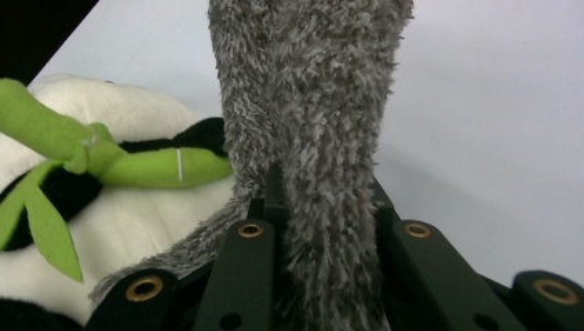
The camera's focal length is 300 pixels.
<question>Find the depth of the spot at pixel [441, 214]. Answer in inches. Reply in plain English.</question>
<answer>6.9 in or so.</answer>
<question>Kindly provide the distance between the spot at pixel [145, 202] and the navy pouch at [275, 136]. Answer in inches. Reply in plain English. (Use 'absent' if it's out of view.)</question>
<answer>absent</answer>
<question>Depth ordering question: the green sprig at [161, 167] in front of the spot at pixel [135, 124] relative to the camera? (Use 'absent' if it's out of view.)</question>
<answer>Yes</answer>
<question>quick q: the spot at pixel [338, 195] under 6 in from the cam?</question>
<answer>Yes</answer>
